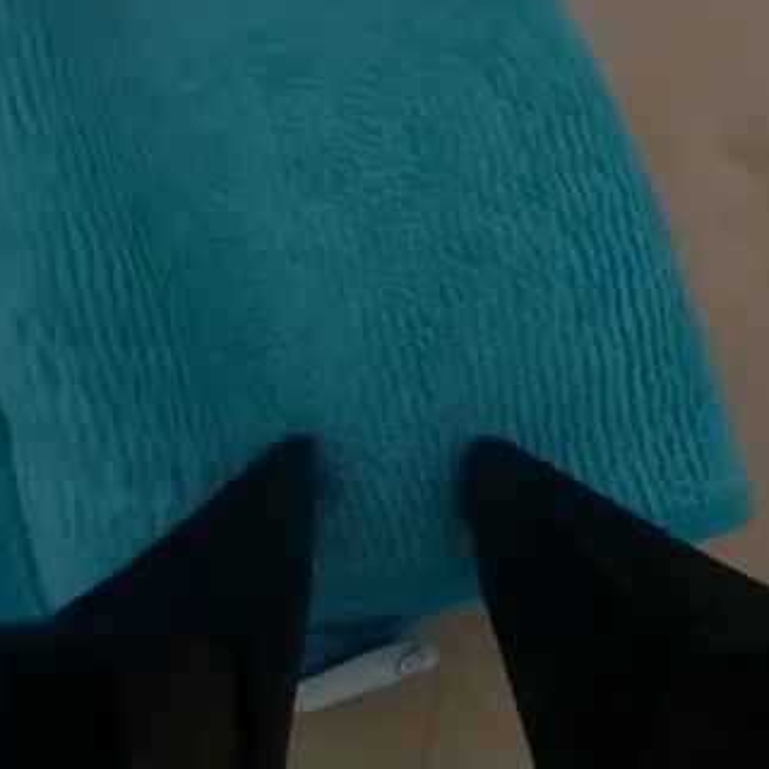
Operator: In gripper-forward terms, how far away is the blue towel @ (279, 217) from the tips in inches? Digits only.
Robot: 0.6
Operator: Based on this wrist cam shot, is the blue towel left of where the TCP is now?
Robot: Yes.
Operator: From the wrist camera's point of view, how high or low is the blue towel relative to the gripper's aim in inches? Digits only. Positive means up.
Robot: +1.3
